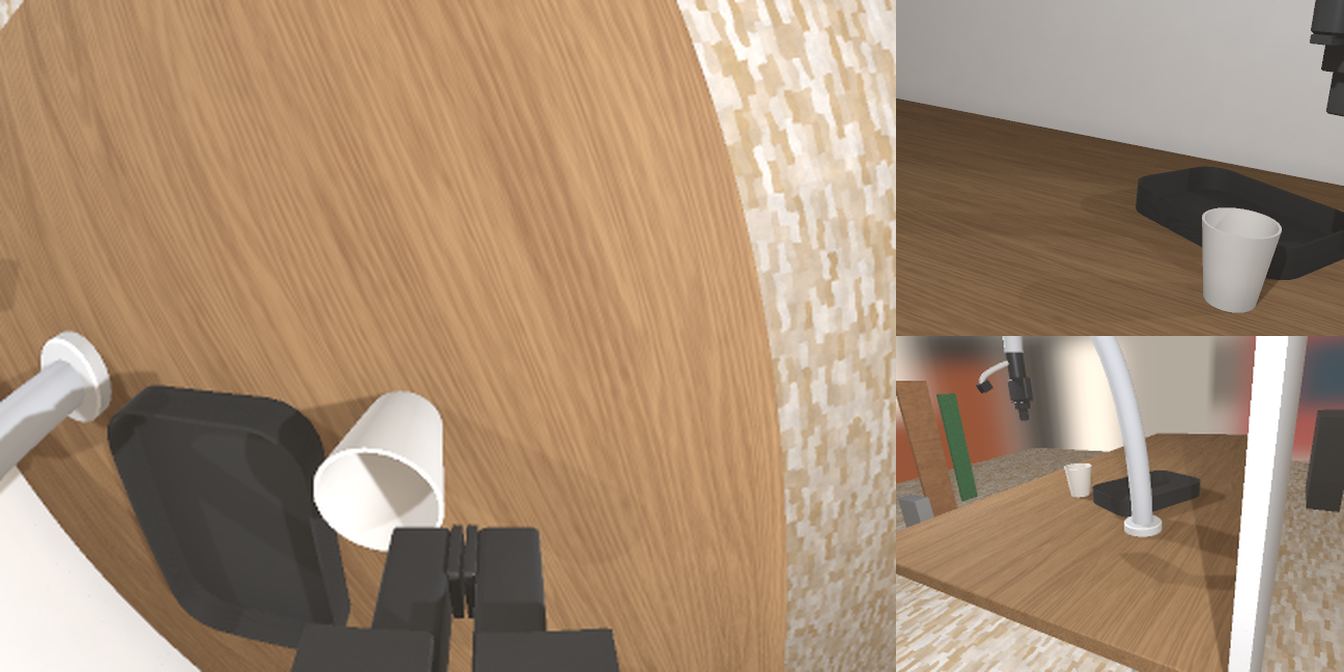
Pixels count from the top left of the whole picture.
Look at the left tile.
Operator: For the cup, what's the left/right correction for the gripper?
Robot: left: 0.084 metres
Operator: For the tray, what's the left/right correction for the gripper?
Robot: left: 0.258 metres
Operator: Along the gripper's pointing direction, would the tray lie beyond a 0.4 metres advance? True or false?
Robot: false
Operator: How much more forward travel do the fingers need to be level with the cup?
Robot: 0.209 metres
